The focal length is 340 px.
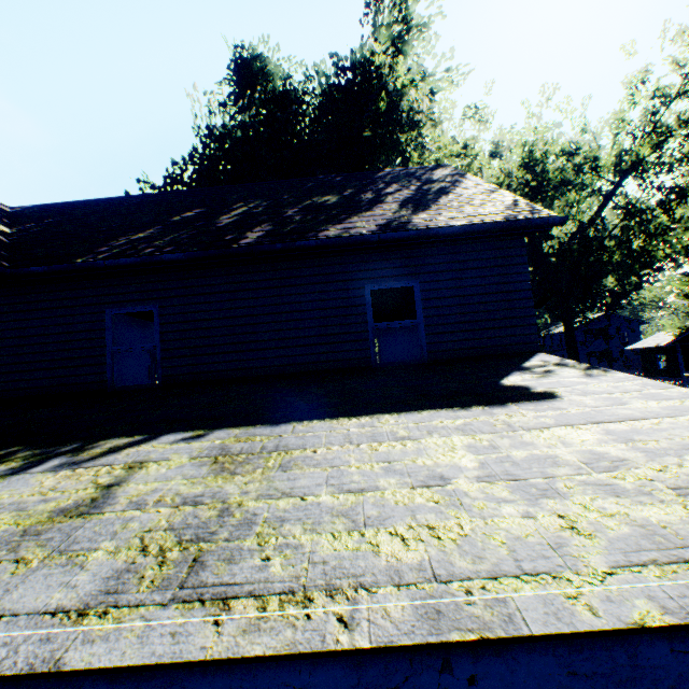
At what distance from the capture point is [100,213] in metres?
10.1

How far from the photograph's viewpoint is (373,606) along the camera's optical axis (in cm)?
137

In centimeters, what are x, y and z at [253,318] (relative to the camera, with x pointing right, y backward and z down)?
(-173, -656, -50)

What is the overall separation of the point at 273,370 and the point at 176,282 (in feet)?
8.45

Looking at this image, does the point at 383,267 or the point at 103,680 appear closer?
the point at 103,680

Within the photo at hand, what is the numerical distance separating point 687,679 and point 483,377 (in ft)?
12.4

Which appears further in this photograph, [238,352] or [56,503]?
[238,352]

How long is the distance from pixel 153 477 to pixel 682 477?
356 cm

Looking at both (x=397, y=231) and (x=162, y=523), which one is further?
(x=397, y=231)

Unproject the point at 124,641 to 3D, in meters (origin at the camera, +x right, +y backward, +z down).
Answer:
(-0.84, -1.32, 1.13)

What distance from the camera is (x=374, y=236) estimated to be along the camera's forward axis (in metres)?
6.18

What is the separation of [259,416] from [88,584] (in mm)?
2444

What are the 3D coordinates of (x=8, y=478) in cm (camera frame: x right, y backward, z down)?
(-286, -293, 114)

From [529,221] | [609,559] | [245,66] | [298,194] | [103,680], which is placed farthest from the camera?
[245,66]

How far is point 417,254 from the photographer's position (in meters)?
6.58

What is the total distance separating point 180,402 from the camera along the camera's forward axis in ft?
16.8

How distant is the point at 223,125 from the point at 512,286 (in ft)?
44.9

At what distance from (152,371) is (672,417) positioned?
18282mm

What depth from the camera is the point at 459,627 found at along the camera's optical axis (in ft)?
4.10

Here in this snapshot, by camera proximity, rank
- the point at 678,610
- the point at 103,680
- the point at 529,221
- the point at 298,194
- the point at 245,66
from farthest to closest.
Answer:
1. the point at 245,66
2. the point at 298,194
3. the point at 529,221
4. the point at 103,680
5. the point at 678,610

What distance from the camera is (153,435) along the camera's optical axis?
3705 millimetres

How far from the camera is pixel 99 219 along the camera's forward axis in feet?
31.1

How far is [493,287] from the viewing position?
6.49 metres
